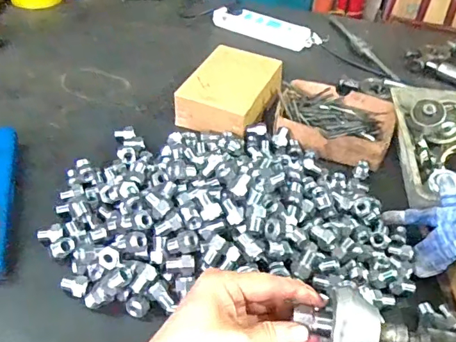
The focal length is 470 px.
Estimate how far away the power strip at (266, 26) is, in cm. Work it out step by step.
Edges: (213, 12), (320, 44)
Real span ≈ 23.1 cm
Apparent span = sqrt((320 - 213)^2 + (44 - 12)^2) = 112 px
Distance from the camera = focal length * real span / apparent span = 470 * 23.1 / 112 = 96.9 cm
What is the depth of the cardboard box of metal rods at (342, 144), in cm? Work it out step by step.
Edges: (276, 108), (391, 139)
Real span ≈ 18.4 cm
Apparent span = sqrt((391 - 276)^2 + (139 - 108)^2) = 119 px
Distance from the camera = focal length * real span / apparent span = 470 * 18.4 / 119 = 72.7 cm
